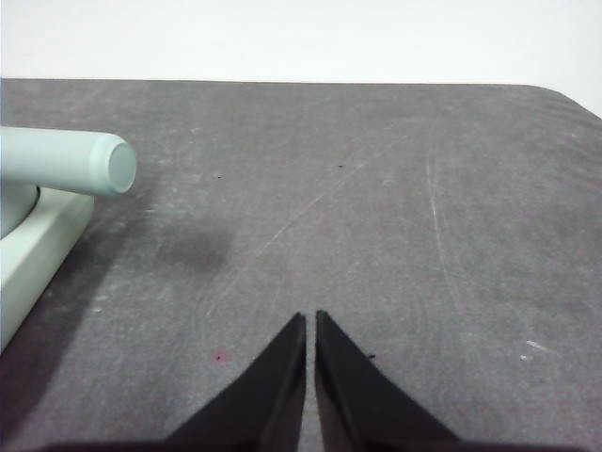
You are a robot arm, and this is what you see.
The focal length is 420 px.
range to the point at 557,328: 275 millimeters
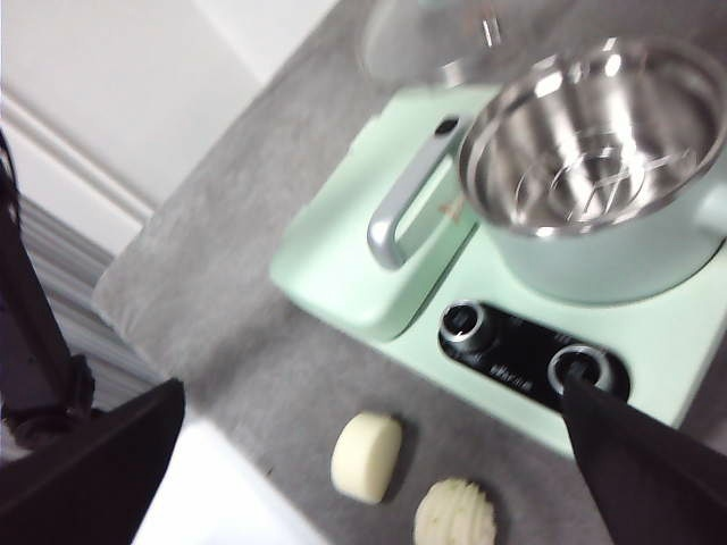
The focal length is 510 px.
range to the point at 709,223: 270 millimeters
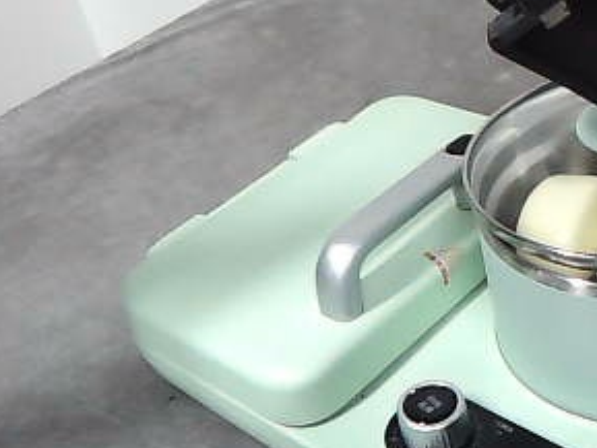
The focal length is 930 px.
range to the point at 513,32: 397 millimeters
